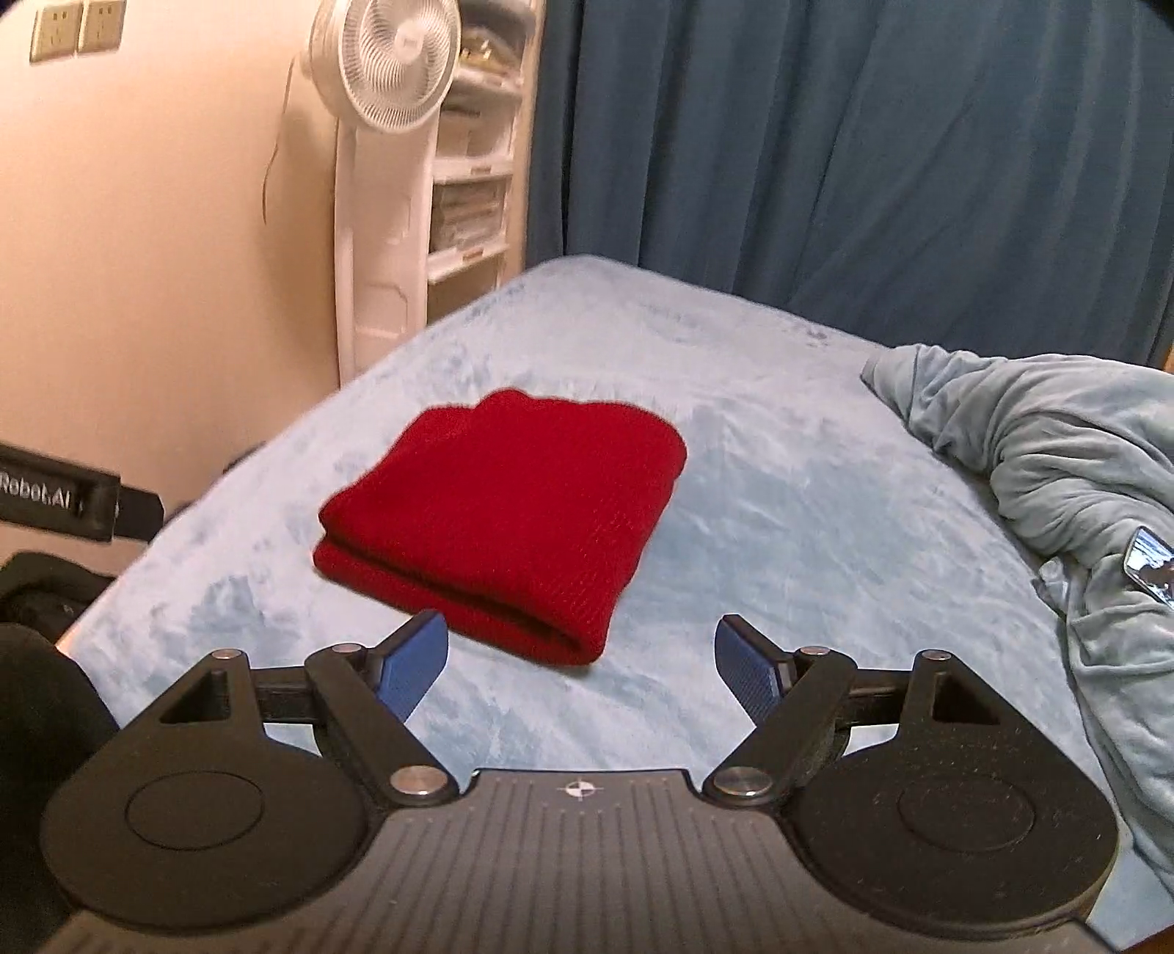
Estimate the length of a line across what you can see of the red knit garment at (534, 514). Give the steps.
Physical size ≈ 24.1 cm
Endpoints: (386, 455), (639, 556)
Size in pixels = √((639 − 386)² + (556 − 455)²) = 272 px
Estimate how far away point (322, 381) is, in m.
1.246
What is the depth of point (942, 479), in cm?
77.5
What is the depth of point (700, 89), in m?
1.085
